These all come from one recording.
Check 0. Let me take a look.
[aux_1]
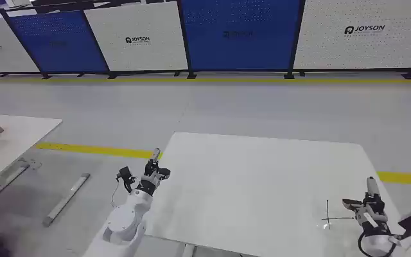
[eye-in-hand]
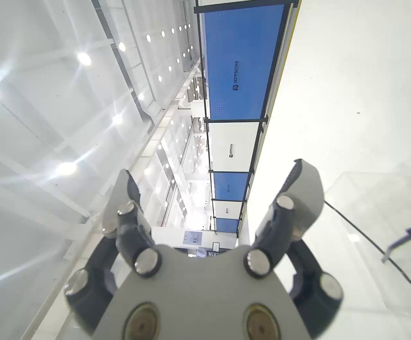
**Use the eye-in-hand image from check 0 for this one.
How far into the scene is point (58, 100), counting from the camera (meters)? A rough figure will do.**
2.3 m

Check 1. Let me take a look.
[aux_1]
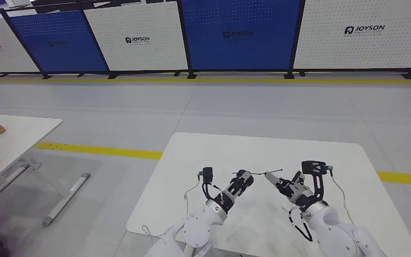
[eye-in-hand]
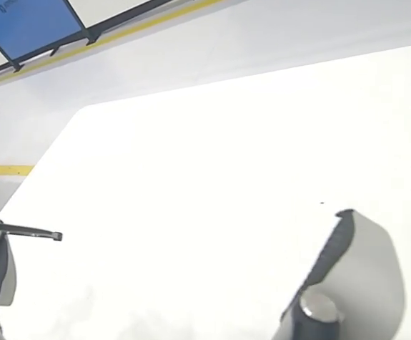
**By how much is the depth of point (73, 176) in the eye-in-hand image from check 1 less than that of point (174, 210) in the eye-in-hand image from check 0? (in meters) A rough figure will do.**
4.7 m

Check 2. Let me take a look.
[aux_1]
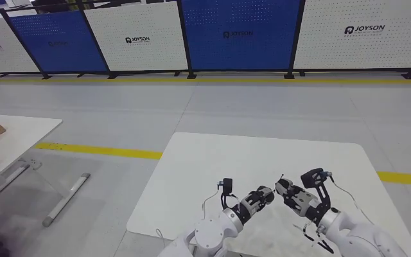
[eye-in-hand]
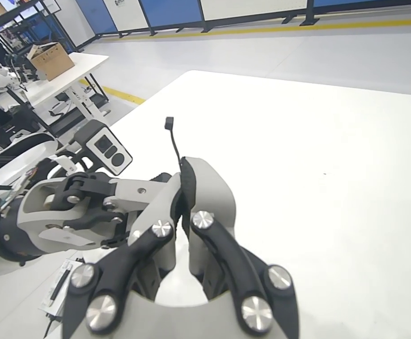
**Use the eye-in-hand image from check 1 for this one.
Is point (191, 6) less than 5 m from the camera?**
yes

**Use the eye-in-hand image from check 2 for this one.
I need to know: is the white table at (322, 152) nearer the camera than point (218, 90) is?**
yes

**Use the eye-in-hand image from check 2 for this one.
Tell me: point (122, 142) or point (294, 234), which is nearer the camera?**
point (294, 234)

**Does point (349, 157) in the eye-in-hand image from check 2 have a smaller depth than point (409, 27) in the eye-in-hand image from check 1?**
yes

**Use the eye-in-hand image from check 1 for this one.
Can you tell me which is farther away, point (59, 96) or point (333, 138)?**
point (59, 96)

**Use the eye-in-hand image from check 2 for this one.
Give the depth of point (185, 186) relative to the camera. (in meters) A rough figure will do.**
0.1 m

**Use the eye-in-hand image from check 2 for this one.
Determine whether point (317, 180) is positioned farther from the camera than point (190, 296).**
yes

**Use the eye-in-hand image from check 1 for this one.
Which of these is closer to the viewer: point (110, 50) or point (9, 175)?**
point (9, 175)

